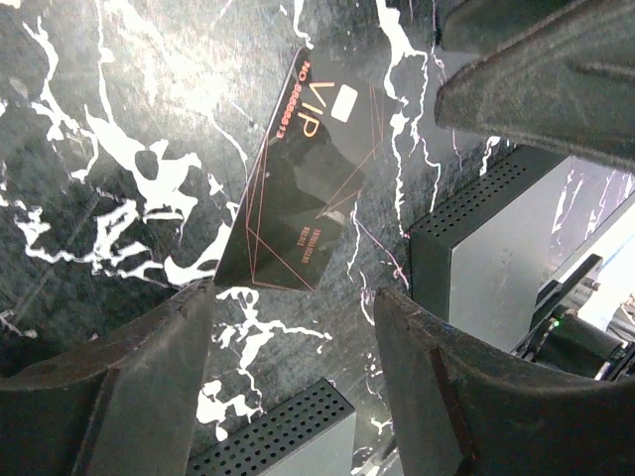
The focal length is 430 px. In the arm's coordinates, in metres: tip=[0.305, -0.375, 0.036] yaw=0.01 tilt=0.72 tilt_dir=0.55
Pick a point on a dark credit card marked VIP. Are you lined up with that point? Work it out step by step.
Dark credit card marked VIP: pixel (325, 133)
Where the gripper would land if lowered straight down: (261, 267)
Offset right in the image ≈ 0.028 m
Offset up in the image ≈ 0.047 m
Image right, in the arm's axes = (cos(yaw), sin(yaw)) = (cos(0.01), sin(0.01)) = (1.000, 0.010)
Image up, in the arm's axes = (-sin(yaw), cos(yaw)) = (-0.010, 1.000)
Move = offset right × image right + offset up × image up = 0.028 × (1.000, 0.010) + 0.047 × (-0.010, 1.000) = (0.028, 0.047) m
New position = tip + move = (0.305, -0.375) + (0.028, 0.047) = (0.333, -0.328) m
Distance to move = √(0.028² + 0.047²) = 0.055 m
Lined up (within 0.02 m)? 0.055 ≥ 0.02, so no
